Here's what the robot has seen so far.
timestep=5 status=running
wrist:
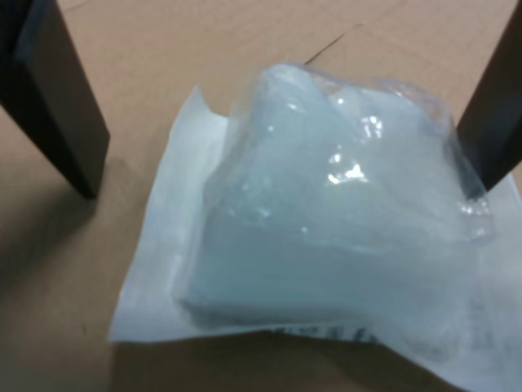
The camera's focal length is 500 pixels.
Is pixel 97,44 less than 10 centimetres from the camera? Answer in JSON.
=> {"result": false}
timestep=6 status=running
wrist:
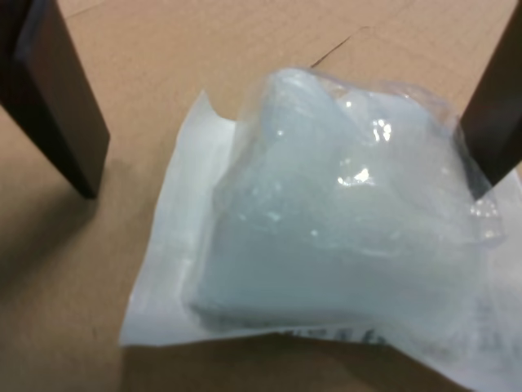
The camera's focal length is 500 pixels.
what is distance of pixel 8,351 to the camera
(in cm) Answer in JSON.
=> {"result_cm": 9.3}
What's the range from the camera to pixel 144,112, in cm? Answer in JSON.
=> {"result_cm": 14.2}
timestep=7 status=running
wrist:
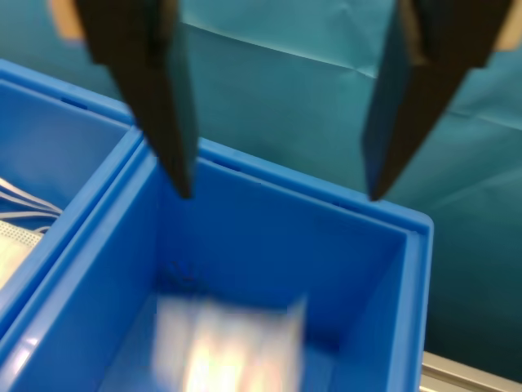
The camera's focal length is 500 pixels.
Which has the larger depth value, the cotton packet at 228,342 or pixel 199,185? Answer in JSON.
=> {"result": "cotton packet at 228,342"}
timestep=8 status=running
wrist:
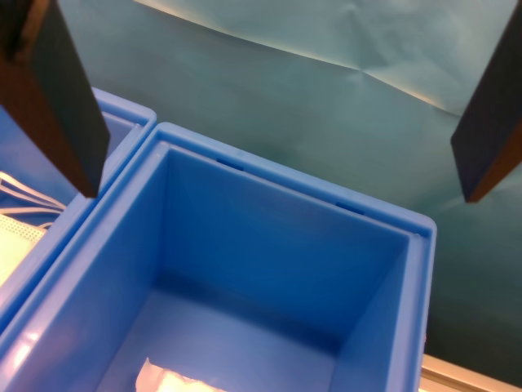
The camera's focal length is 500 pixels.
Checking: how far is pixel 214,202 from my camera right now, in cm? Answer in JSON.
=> {"result_cm": 27.8}
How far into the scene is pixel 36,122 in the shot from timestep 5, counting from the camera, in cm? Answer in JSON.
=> {"result_cm": 9.1}
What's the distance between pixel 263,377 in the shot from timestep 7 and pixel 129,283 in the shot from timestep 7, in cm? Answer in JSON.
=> {"result_cm": 10.4}
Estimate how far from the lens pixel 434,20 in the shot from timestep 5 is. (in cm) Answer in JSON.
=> {"result_cm": 20.0}
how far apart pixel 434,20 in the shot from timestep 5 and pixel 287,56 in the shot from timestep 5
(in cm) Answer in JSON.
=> {"result_cm": 7.0}
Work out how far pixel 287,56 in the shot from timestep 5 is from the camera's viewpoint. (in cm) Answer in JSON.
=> {"result_cm": 16.9}
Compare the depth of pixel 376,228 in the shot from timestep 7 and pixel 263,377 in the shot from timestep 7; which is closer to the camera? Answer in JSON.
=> {"result": "pixel 376,228 in the shot from timestep 7"}
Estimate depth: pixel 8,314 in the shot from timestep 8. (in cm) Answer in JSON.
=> {"result_cm": 18.7}
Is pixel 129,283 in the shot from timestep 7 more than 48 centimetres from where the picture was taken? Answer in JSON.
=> {"result": false}
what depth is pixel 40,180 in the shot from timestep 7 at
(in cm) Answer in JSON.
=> {"result_cm": 32.0}
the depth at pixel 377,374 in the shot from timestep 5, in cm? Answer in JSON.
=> {"result_cm": 9.9}
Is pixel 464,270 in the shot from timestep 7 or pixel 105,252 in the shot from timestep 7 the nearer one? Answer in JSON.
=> {"result": "pixel 105,252 in the shot from timestep 7"}
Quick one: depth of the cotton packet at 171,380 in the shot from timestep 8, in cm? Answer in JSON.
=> {"result_cm": 30.4}
